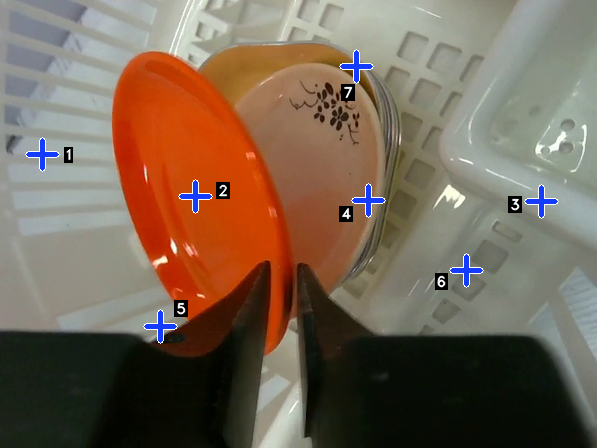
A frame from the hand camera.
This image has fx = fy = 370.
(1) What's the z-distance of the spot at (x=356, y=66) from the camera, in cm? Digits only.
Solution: 19.0
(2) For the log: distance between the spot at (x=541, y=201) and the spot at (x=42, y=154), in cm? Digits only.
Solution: 34.5
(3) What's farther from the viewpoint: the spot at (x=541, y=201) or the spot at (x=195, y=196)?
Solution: spot at (x=195, y=196)
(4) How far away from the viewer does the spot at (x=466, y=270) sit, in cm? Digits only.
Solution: 22.0
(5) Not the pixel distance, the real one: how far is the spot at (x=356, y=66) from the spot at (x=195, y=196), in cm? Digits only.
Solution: 11.1
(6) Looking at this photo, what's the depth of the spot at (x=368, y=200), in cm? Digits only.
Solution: 19.0
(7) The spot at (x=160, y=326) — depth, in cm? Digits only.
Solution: 29.2
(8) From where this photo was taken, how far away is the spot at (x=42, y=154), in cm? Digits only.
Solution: 29.8
